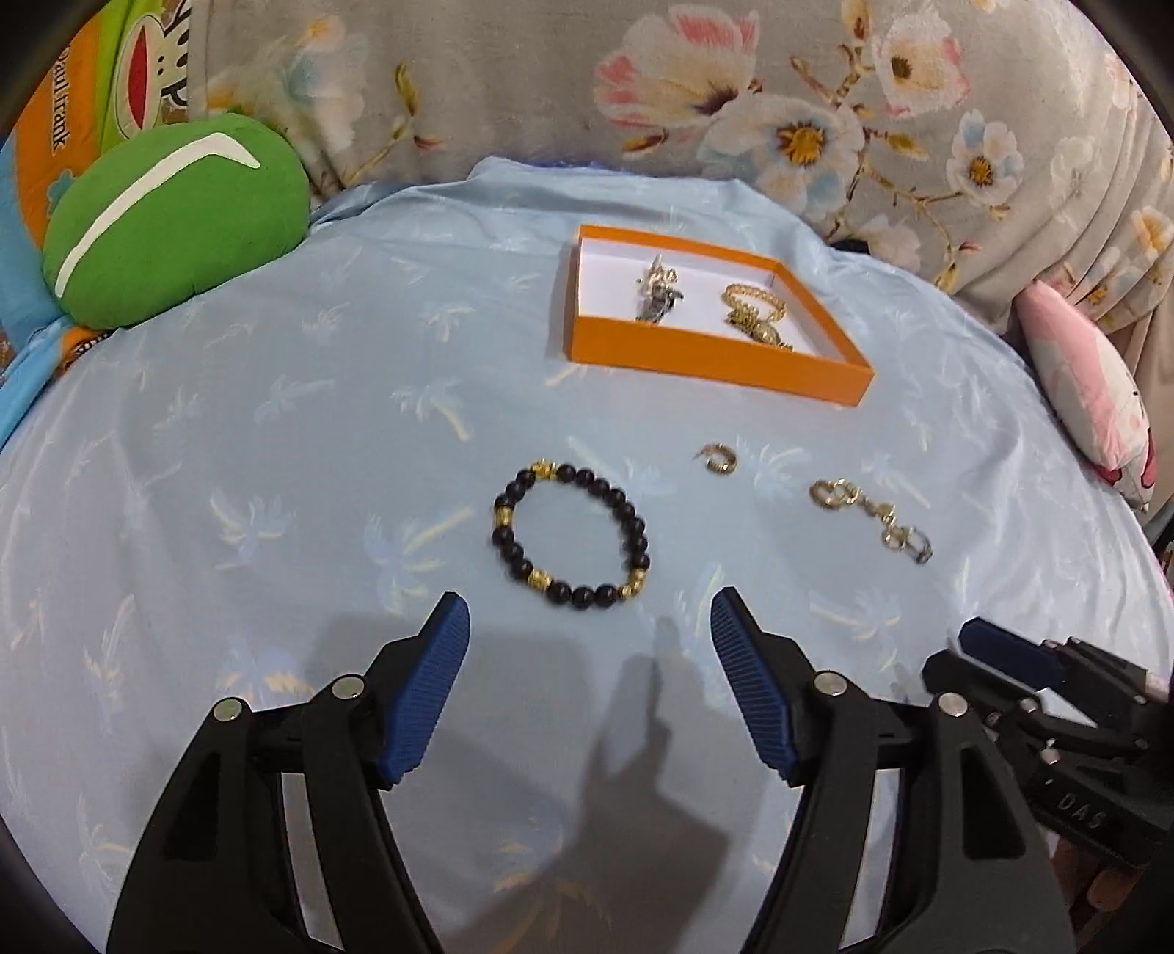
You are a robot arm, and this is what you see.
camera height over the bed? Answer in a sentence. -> The camera is 140 millimetres above the bed.
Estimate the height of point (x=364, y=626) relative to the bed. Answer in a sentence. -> Relative to the bed, the height of point (x=364, y=626) is 0 millimetres.
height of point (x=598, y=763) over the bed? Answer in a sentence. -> Point (x=598, y=763) is 0 millimetres above the bed.
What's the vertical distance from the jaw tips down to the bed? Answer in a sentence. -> To bring its tips level with the bed, the hand must descend 23 millimetres.
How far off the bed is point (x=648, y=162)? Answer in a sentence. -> Point (x=648, y=162) is 91 millimetres above the bed.
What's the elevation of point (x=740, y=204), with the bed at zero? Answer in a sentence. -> Point (x=740, y=204) is 70 millimetres above the bed.
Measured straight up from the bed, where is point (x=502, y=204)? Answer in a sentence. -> Point (x=502, y=204) is 31 millimetres above the bed.
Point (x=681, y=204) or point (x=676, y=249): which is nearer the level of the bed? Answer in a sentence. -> The one that's lower is point (x=676, y=249).
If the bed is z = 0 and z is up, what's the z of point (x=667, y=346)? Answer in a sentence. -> Point (x=667, y=346) is 18 millimetres above the bed.
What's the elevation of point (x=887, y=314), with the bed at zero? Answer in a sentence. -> Point (x=887, y=314) is 21 millimetres above the bed.
